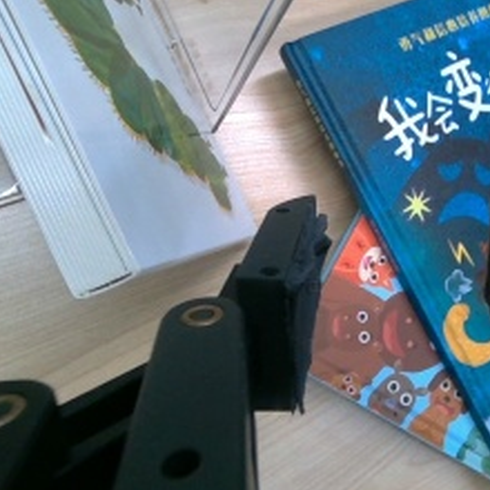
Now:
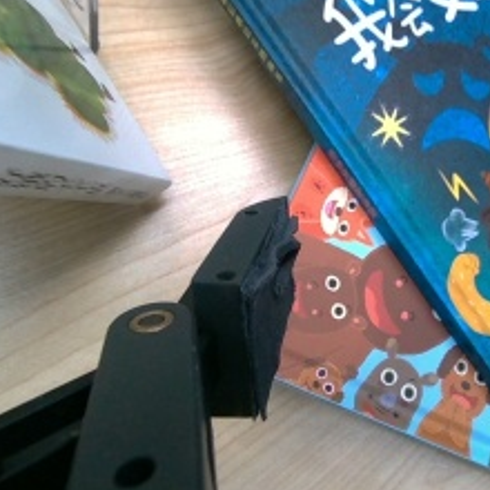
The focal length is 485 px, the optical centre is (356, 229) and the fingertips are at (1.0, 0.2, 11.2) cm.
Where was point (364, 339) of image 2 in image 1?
[379, 358]
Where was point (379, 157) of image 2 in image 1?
[406, 227]
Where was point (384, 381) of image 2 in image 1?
[389, 389]
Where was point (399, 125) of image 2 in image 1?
[424, 204]
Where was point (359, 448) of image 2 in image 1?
[365, 433]
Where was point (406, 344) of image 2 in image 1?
[408, 364]
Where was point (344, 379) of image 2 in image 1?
[362, 385]
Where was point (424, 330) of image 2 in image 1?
[422, 356]
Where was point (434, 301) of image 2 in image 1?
[432, 336]
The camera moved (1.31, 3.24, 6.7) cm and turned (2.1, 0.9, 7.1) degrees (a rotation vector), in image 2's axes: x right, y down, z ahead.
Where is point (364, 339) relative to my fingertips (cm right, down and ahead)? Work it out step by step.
In image 1: (379, 358)
Lens distortion: small
Corrected for the turn = (379, 358) rotated by (-2.1, -0.9, -7.1) degrees = (389, 374)
Shift in y = 374 − 339 = 35 px
Pixels from centre = 374 − 229 = 145 px
Depth = (focal length × move down − pixels from centre × move ahead) ÷ shift = (485 × 3.24 − 145 × 6.7) ÷ 35 = (1571.4 − 971.5) ÷ 35 = 599.9 ÷ 35 = 17.1 cm
Right of the camera = (x − centre x) × depth ÷ focal length = (364 − 356) × 17.1 ÷ 485 = 0.3 cm
Down from the camera = (y − centre y) × depth ÷ focal length = (339 − 229) × 17.1 ÷ 485 = 3.9 cm
Offset = (right, down, depth) − fingertips = (0.3, 3.9, 17.1) − (1.0, 0.2, 11.2) = (-0.7, 3.7, 5.9) cm
If I closed now, would that point be between the fingertips? no
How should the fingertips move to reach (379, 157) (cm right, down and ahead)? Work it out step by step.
In image 1: (406, 227)
Lens distortion: small
Corrected for the turn = (406, 227) rotated by (-2.1, -0.9, -7.1) degrees = (399, 239)
Shift in y = 239 − 157 = 82 px
Pixels from centre = 239 − 229 = 10 px
Depth = (focal length × move down − pixels from centre × move ahead) ÷ shift = (485 × 3.24 − 10 × 6.7) ÷ 82 = (1571.4 − 67) ÷ 82 = 1504.4 ÷ 82 = 18.3 cm
Right of the camera = (x − centre x) × depth ÷ focal length = (379 − 356) × 18.3 ÷ 485 = 0.9 cm
Down from the camera = (y − centre y) × depth ÷ focal length = (157 − 229) × 18.3 ÷ 485 = -2.7 cm
Offset = (right, down, depth) − fingertips = (0.9, -2.7, 18.3) − (1.0, 0.2, 11.2) = (-0.1, -2.9, 7.1) cm
If I closed now, would that point be between the fingertips? no
